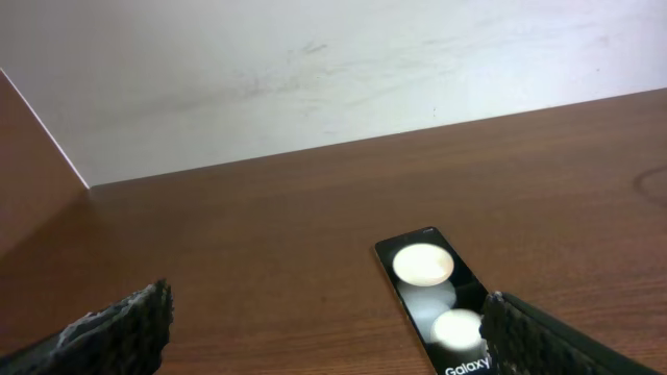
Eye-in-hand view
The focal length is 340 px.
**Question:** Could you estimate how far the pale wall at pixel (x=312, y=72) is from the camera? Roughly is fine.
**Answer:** around 56cm

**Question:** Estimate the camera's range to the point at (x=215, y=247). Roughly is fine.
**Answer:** around 42cm

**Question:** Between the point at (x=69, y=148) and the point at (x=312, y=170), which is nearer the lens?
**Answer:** the point at (x=312, y=170)

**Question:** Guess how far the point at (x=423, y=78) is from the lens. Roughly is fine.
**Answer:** around 56cm

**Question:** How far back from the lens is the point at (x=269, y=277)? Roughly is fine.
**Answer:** around 36cm

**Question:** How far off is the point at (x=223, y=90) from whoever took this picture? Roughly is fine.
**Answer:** around 58cm

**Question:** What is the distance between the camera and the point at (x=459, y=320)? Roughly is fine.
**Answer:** around 27cm

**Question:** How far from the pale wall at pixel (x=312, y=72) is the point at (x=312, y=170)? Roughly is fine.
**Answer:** around 16cm

